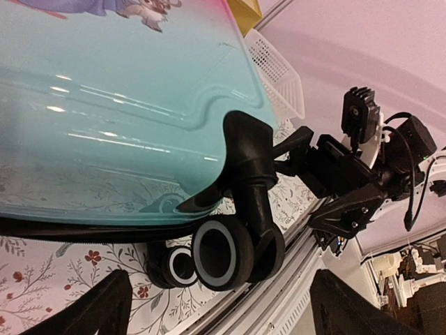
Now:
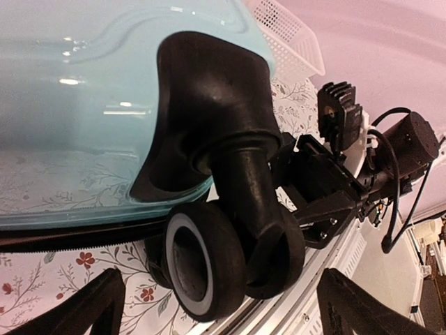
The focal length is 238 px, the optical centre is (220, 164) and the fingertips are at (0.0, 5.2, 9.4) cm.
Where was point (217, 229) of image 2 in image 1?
[239, 230]
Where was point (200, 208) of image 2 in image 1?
[227, 218]
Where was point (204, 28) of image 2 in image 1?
[242, 107]
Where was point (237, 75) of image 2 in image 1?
[257, 140]
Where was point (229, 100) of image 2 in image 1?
[253, 156]
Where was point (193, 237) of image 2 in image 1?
[220, 235]
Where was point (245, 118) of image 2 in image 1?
[260, 168]
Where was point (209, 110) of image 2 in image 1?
[241, 161]
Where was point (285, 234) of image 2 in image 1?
[274, 238]
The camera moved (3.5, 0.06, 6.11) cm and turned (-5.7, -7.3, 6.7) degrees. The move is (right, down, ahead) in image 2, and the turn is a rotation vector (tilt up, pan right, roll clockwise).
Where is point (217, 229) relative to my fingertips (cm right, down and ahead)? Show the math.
In image 1: (239, 230)
Lens distortion: small
Corrected for the turn = (239, 230) rotated by (5.7, 7.3, -6.7) degrees = (275, 202)
Shift in x = 275 - 217 = 58 px
Pixels from centre = 275 - 220 = 55 px
Depth = (focal length * move right - pixels from centre * move ahead) / shift = (238 * 3.5 - 55 * 6.11) / 58 = (833 - 336.05) / 58 = 496.95 / 58 = 8.6 cm
Right of the camera = (x - centre x) * depth / focal length = (217 - 220) * 8.6 / 238 = -0.1 cm
Down from the camera = (y - centre y) * depth / focal length = (229 - 164) * 8.6 / 238 = 2.3 cm
From the fingertips = (right, down, depth) - fingertips = (-0.1, 2.3, 8.6) - (0.0, 5.2, 9.4) = (-0.1, -2.9, -0.8) cm
Between the fingers? no
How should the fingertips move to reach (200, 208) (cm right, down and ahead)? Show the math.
In image 1: (227, 218)
Lens distortion: small
Corrected for the turn = (227, 218) rotated by (5.7, 7.3, -6.7) degrees = (262, 191)
Shift in x = 262 - 200 = 62 px
Pixels from centre = 262 - 220 = 42 px
Depth = (focal length * move right - pixels from centre * move ahead) / shift = (238 * 3.5 - 42 * 6.11) / 62 = (833 - 256.62) / 62 = 576.38 / 62 = 9.3 cm
Right of the camera = (x - centre x) * depth / focal length = (200 - 220) * 9.3 / 238 = -0.8 cm
Down from the camera = (y - centre y) * depth / focal length = (208 - 164) * 9.3 / 238 = 1.7 cm
From the fingertips = (right, down, depth) - fingertips = (-0.8, 1.7, 9.3) - (0.0, 5.2, 9.4) = (-0.8, -3.5, -0.1) cm
Between the fingers? no
